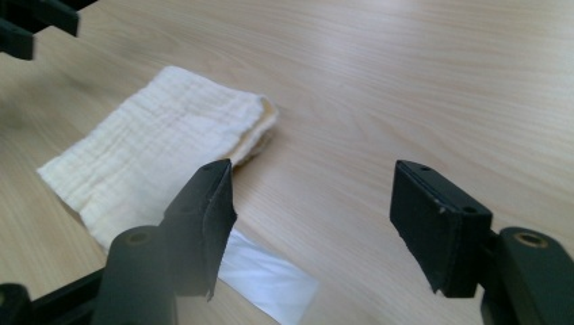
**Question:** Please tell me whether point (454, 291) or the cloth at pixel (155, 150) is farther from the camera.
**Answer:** The cloth at pixel (155, 150) is the more distant one.

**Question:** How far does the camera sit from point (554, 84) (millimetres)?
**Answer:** 216 mm, roughly.

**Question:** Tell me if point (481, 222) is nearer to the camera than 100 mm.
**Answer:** yes

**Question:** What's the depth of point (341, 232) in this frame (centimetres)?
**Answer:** Its depth is about 17.5 cm.

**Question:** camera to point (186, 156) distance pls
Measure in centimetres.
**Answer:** 21.5 cm, roughly.

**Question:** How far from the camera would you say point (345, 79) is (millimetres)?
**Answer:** Looks like 262 mm.

